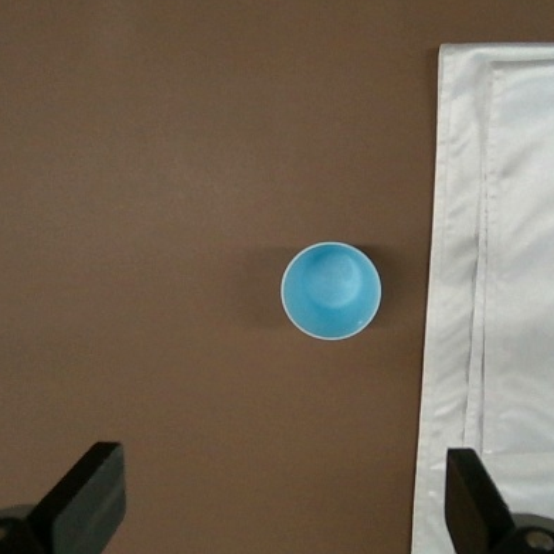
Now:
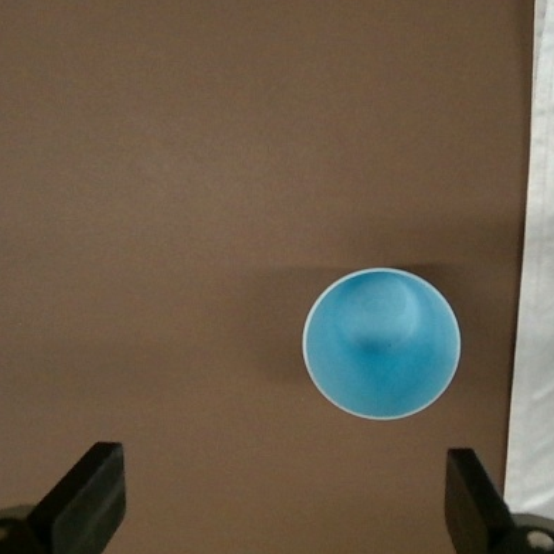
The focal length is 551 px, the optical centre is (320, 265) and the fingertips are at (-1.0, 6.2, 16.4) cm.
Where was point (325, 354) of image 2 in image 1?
[297, 305]
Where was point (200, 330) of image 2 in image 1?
[207, 294]
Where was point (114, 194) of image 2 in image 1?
[146, 196]
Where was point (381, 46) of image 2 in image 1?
[335, 94]
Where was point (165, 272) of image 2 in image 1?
[181, 253]
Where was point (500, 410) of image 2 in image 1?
[417, 345]
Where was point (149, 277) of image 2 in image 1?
[170, 256]
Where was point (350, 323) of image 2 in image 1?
[313, 284]
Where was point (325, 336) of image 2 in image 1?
[296, 292]
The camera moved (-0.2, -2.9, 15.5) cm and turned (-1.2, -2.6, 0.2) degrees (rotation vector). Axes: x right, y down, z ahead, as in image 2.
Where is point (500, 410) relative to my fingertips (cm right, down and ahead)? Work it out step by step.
Match in image 1: (417, 345)
Lens distortion: small
With the camera's turn undone = (417, 345) rotated by (1.2, 2.6, -0.2) degrees = (443, 334)
Disparity in y = 334 - 410 = -76 px
Pixels from centre = 334 - 265 = 69 px
Depth = (focal length * move down - pixels from centre * move ahead) / disparity = (551 * (-2.9) - 69 * 15.5) / (-76) = (-1597.9 - 1069.5) / (-76) = -2667.4 / (-76) = 35.1 cm
Right of the camera = (x - centre x) * depth / focal length = (500 - 320) * 35.1 / 551 = 11.5 cm
Down from the camera = (y - centre y) * depth / focal length = (410 - 265) * 35.1 / 551 = 9.2 cm
Offset = (right, down, depth) - fingertips = (11.5, 9.2, 35.1) - (-1.0, 6.2, 16.4) = (12.5, 3.0, 18.7) cm
Between the fingers? no
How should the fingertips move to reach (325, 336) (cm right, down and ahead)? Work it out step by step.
Match in image 1: (296, 292)
Lens distortion: small
With the camera's turn undone = (296, 292) rotated by (1.2, 2.6, -0.2) degrees = (321, 280)
Disparity in y = 280 - 336 = -56 px
Pixels from centre = 280 - 265 = 15 px
Depth = (focal length * move down - pixels from centre * move ahead) / disparity = (551 * (-2.9) - 15 * 15.5) / (-56) = (-1597.9 - 232.5) / (-56) = -1830.4 / (-56) = 32.7 cm
Right of the camera = (x - centre x) * depth / focal length = (325 - 320) * 32.7 / 551 = 0.3 cm
Down from the camera = (y - centre y) * depth / focal length = (336 - 265) * 32.7 / 551 = 4.2 cm
Offset = (right, down, depth) - fingertips = (0.3, 4.2, 32.7) - (-1.0, 6.2, 16.4) = (1.3, -2.0, 16.3) cm
Between the fingers? no
